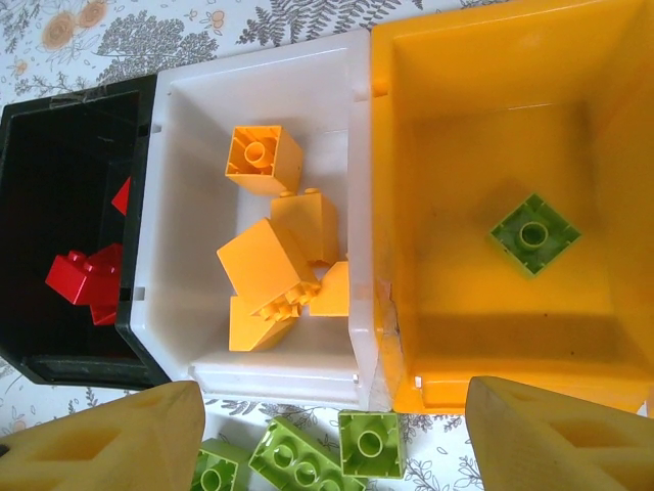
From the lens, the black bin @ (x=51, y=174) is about 27.5 cm away.
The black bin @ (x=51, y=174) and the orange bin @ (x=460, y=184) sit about 27.4 cm from each other.
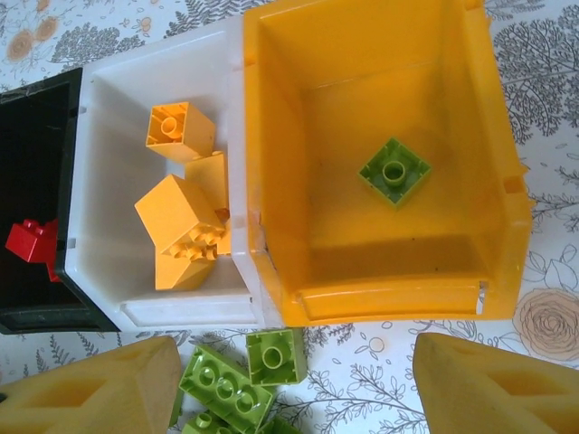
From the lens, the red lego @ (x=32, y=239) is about 25.4 cm away.
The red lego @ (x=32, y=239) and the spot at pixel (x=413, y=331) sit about 27.1 cm from each other.
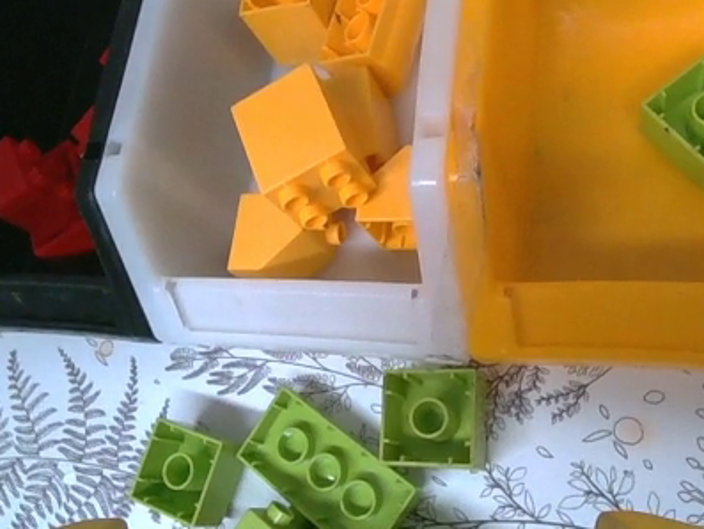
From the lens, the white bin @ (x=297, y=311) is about 23.6 cm away.
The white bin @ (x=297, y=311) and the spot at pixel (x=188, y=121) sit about 8.7 cm from each other.
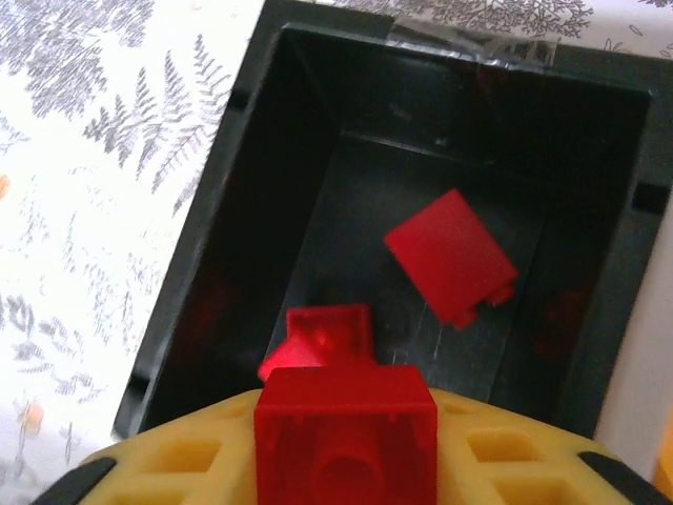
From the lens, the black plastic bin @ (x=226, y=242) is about 13.1 cm away.
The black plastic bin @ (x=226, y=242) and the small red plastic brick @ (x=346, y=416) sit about 7.9 cm from each other.
